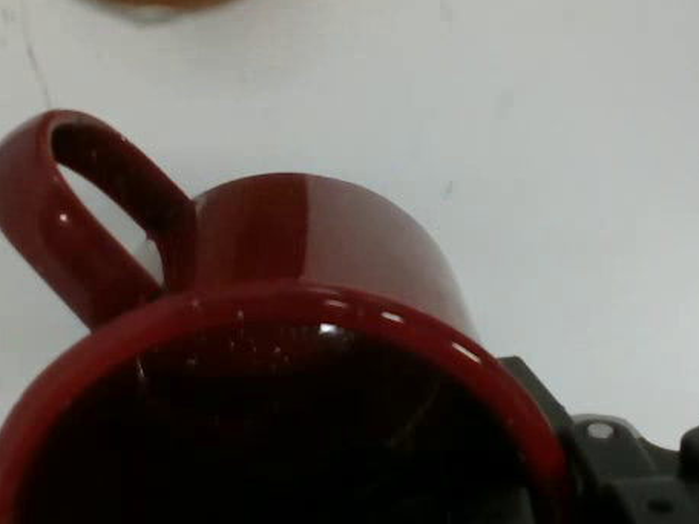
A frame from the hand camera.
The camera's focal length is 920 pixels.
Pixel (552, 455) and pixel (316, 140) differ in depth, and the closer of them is pixel (552, 455).
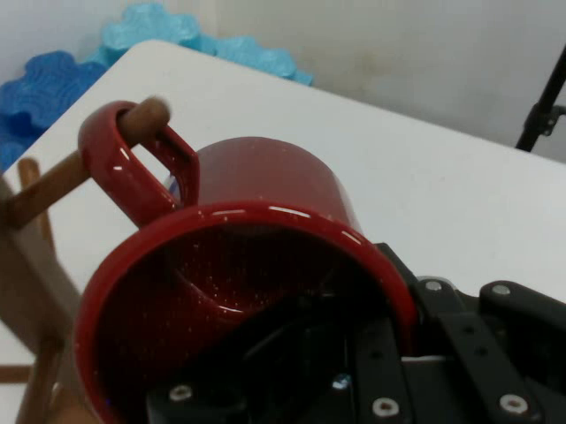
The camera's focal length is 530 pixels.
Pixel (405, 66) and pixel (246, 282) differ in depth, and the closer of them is pixel (246, 282).
